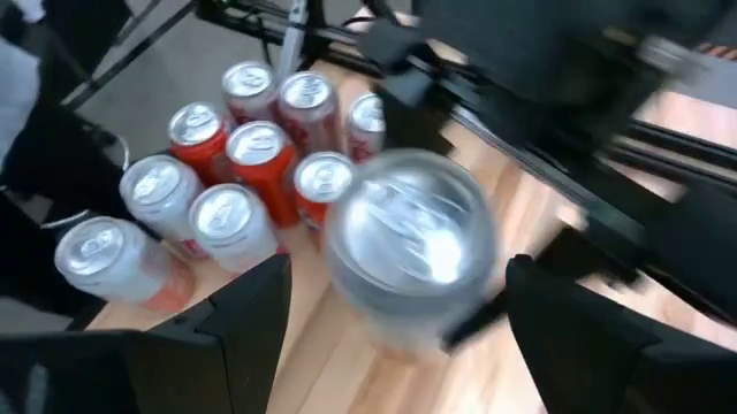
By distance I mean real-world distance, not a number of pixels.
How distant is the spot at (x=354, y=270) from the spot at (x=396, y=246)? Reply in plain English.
Roughly 1.7 cm in a straight line.
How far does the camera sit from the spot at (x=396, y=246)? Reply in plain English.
12.7 cm.
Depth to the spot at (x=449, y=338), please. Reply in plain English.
Estimated at 15.4 cm.
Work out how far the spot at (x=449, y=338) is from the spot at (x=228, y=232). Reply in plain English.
I'd say 21.9 cm.
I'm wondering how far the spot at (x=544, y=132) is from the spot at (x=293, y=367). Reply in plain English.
approx 37.4 cm
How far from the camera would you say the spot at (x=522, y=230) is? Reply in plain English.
Roughly 48.4 cm from the viewpoint.
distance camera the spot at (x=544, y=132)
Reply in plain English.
14.5 cm from the camera.
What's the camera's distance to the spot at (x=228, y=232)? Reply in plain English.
About 30.8 cm.
